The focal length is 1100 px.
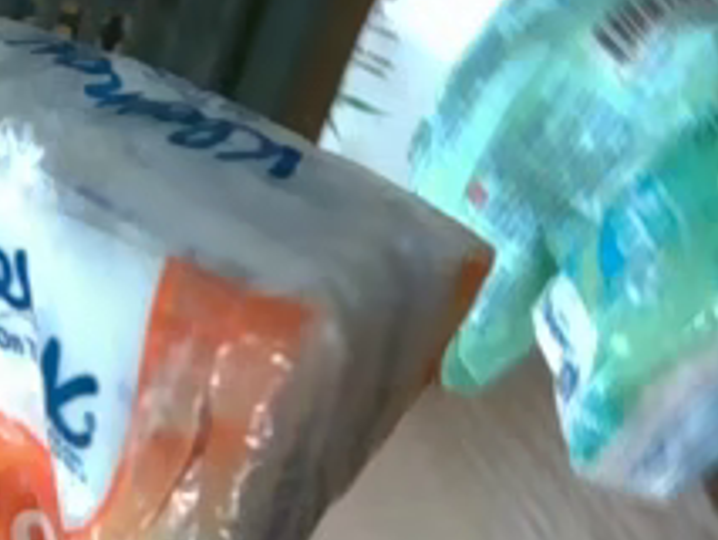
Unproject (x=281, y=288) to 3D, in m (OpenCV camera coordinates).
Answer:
(-0.006, 0.001, 0.075)

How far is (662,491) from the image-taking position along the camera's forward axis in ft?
0.826

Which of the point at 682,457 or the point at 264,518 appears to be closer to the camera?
the point at 264,518

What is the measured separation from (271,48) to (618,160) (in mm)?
350

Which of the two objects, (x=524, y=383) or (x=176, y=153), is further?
(x=524, y=383)

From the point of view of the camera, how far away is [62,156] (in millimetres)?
87

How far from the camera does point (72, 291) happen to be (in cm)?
8.2

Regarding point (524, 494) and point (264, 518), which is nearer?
point (264, 518)

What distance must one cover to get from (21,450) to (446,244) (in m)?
0.042

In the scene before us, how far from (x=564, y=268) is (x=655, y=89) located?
4.3 centimetres

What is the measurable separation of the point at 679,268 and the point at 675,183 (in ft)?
0.065

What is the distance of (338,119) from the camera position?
36.9 centimetres

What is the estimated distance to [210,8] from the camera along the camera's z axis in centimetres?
55.2

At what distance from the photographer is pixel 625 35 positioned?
9.83 inches

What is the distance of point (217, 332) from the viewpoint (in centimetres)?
7.5

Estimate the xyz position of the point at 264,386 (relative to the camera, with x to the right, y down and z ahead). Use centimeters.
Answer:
(-0.7, 0.8, 7.4)

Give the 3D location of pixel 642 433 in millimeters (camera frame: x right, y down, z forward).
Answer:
(53, 32, 231)

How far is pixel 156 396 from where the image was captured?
0.253ft

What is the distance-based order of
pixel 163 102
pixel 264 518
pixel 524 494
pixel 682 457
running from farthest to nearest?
pixel 524 494 > pixel 682 457 > pixel 163 102 > pixel 264 518

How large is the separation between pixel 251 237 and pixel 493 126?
0.199 metres

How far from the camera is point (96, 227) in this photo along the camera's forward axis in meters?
0.082

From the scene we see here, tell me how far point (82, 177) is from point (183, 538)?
0.096 feet

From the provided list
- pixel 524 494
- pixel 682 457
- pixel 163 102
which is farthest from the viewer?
pixel 524 494
